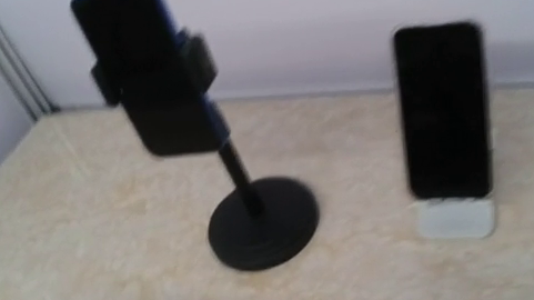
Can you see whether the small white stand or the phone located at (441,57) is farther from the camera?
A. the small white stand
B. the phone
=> A
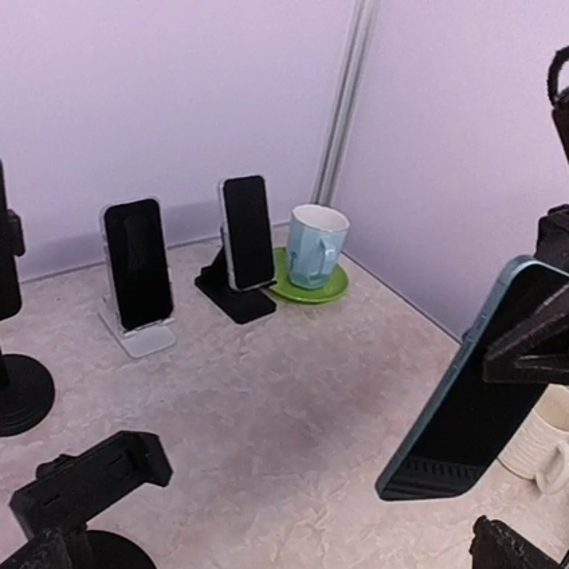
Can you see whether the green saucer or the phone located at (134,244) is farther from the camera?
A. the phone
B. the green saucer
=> B
